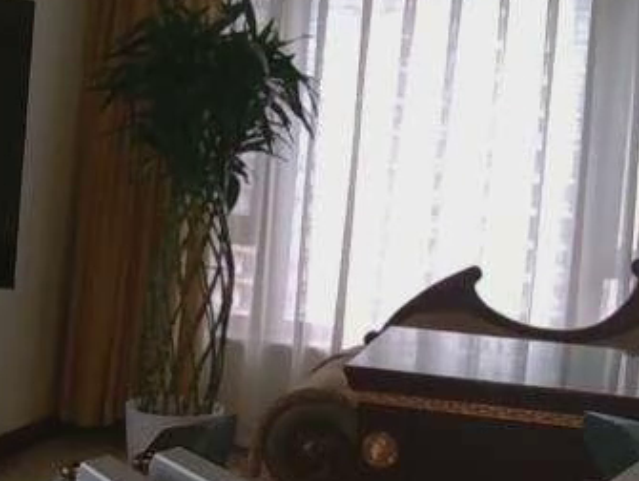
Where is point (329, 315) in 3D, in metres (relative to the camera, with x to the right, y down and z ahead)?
(0.042, 0.309, 3.102)

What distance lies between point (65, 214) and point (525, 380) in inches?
101.63

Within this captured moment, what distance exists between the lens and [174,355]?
2688 mm

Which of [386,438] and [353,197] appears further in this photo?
[353,197]

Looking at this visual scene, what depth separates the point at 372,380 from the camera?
902 mm

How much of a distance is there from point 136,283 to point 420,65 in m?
1.439

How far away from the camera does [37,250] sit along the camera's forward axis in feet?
9.719

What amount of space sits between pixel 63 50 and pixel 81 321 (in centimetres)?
106.4

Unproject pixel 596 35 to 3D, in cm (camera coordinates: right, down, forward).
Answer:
(109.0, -81.0, 290.9)

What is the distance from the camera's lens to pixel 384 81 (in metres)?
3.060

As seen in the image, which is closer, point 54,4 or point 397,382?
point 397,382

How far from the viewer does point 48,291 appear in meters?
3.067

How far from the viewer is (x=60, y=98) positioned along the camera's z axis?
2990mm

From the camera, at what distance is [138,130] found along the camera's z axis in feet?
7.964

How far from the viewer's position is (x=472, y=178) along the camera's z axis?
9.820 ft

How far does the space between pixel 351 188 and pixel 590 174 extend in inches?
37.43

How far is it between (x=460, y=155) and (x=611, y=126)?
1.969 feet

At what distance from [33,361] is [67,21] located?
4.341 ft

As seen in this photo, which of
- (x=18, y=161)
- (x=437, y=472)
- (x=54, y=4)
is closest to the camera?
(x=437, y=472)

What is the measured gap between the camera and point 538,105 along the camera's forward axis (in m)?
2.946

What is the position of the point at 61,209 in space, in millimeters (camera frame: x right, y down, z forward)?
(-1026, -126, 3092)

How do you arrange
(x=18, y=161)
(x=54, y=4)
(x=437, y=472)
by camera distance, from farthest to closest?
1. (x=54, y=4)
2. (x=18, y=161)
3. (x=437, y=472)

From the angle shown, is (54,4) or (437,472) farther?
(54,4)
